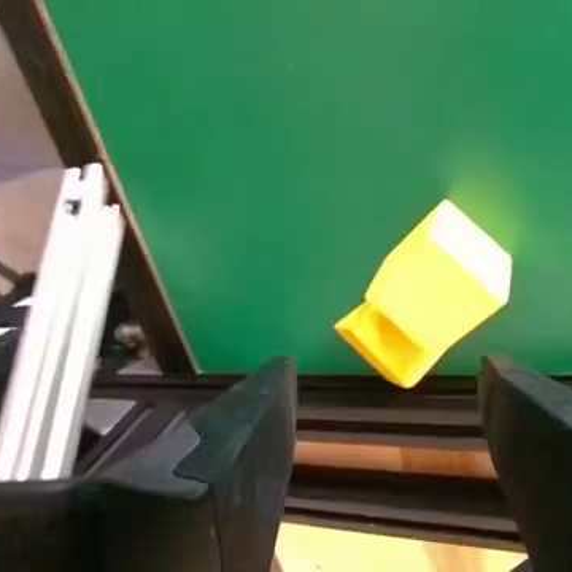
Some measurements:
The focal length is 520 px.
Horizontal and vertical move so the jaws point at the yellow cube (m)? 0.016 m to the right; 0.003 m up
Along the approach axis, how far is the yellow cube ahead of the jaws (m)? 0.046 m
